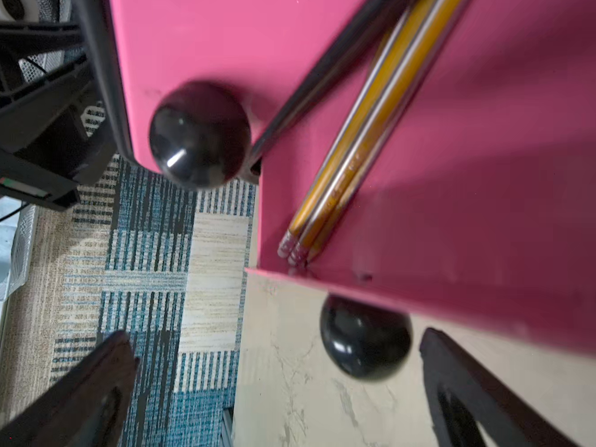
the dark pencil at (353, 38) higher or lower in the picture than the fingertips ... higher
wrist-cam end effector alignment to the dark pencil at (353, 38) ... right 1.8 cm, then up 8.3 cm
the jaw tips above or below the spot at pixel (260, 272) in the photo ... below
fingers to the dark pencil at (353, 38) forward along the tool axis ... 1.7 cm
